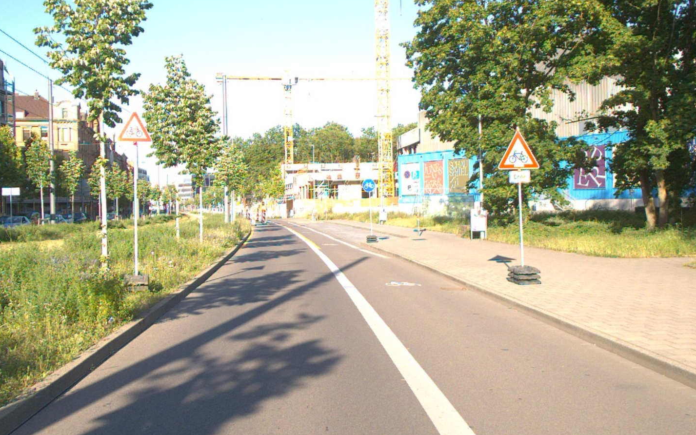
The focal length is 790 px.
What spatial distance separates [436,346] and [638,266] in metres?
11.1

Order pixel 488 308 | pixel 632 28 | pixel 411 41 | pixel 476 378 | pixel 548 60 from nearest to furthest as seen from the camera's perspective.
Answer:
pixel 476 378 → pixel 488 308 → pixel 632 28 → pixel 548 60 → pixel 411 41

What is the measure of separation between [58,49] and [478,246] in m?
18.3

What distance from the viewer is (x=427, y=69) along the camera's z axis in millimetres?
37623

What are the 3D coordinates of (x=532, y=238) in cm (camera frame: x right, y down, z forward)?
(669, 73, 2894)

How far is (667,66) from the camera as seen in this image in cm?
2871

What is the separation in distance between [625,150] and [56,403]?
27298mm

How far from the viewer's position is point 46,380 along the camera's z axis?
6.43 m

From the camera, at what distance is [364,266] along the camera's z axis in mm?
21635

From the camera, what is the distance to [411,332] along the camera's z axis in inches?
397

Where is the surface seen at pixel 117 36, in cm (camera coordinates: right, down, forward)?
(-423, -316, 1426)

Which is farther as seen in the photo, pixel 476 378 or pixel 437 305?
pixel 437 305

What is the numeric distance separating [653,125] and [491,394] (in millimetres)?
21226

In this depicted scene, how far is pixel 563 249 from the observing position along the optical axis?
83.2 ft

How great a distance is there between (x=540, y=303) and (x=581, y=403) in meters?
6.05

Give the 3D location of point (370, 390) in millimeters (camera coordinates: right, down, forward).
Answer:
(190, 1404, 6745)

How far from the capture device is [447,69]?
3722 centimetres

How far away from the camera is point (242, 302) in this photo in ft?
42.8

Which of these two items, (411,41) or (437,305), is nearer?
(437,305)

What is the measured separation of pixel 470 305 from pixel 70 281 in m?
6.54

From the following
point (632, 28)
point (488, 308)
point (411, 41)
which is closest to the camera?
point (488, 308)

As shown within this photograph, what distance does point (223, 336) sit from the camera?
9.48m

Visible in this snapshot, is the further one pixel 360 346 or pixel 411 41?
pixel 411 41
